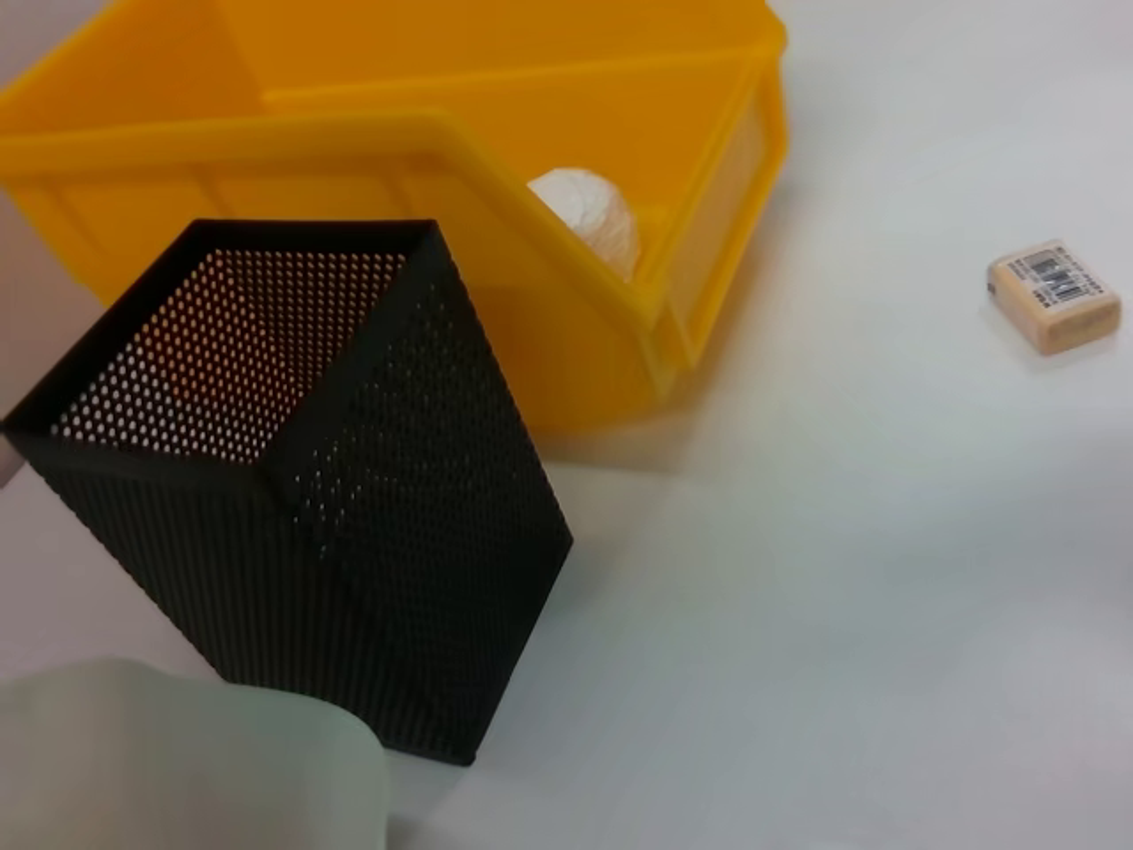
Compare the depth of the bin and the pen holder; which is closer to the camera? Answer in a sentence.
The pen holder is closest.

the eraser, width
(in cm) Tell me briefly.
Best guess: 3.4 cm.

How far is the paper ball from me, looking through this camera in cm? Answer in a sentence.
The paper ball sits about 33.6 cm away.

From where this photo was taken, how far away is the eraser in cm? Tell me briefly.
About 29.6 cm.

